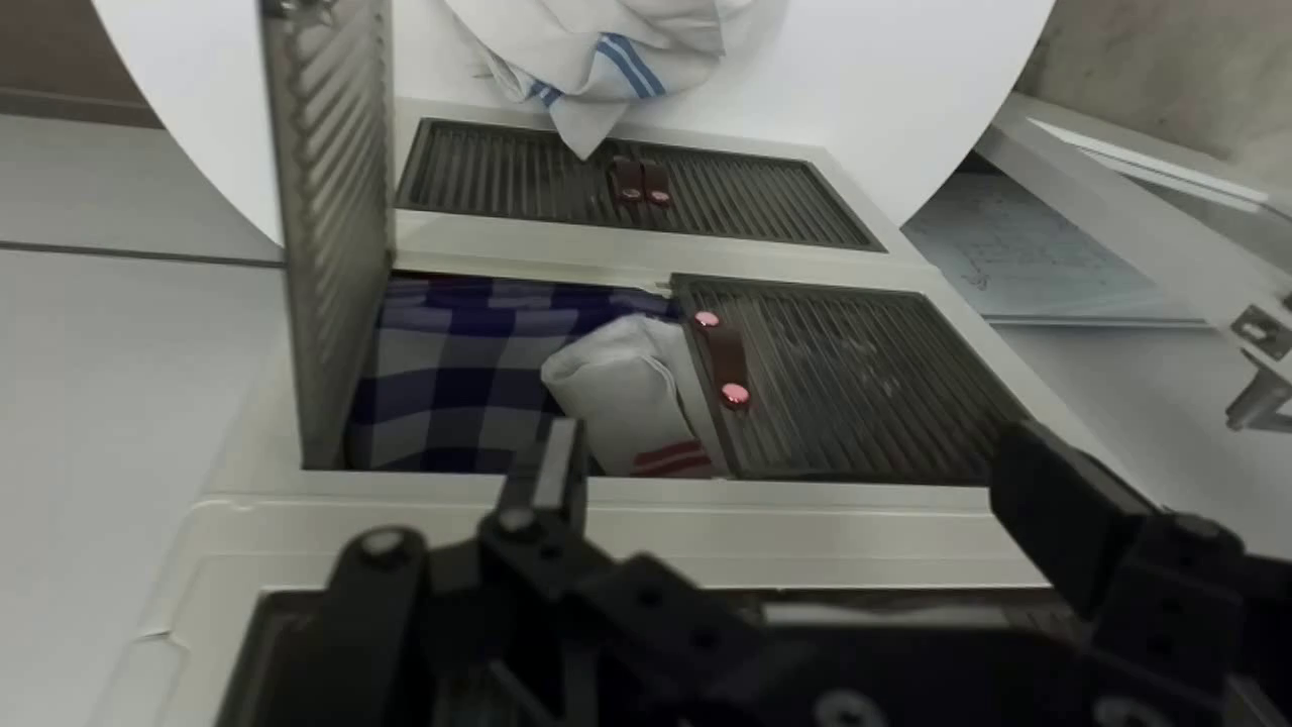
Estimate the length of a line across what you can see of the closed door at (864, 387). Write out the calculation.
Physical size ≈ 19.4 cm
Endpoints: (695, 374), (1018, 400)
Size in the image = √((1018 - 695)² + (400 - 374)²) = 324 px
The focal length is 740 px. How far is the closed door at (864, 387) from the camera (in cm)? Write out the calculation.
Depth = focal length × physical size / size in the image = 740 × 19.4 / 324 = 44.3 cm
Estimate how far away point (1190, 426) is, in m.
1.073
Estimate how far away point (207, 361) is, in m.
0.781
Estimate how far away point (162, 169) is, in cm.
114.0
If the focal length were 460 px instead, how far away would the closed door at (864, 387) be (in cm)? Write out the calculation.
Depth = focal length × physical size / size in the image = 460 × 19.4 / 324 = 27.5 cm
